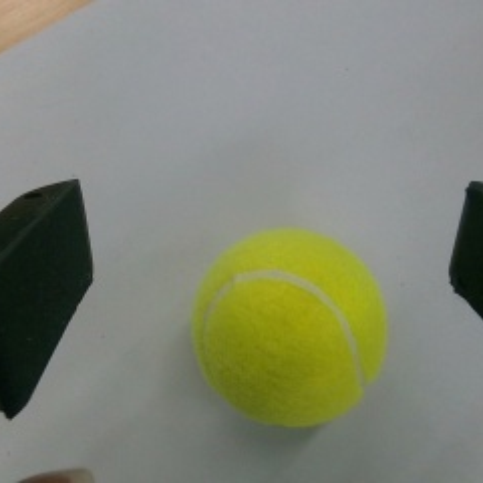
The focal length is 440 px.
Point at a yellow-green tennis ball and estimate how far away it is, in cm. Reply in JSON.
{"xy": [288, 312], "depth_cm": 12.4}
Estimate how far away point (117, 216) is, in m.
0.193
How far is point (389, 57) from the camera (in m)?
0.229
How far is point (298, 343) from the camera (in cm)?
12.3
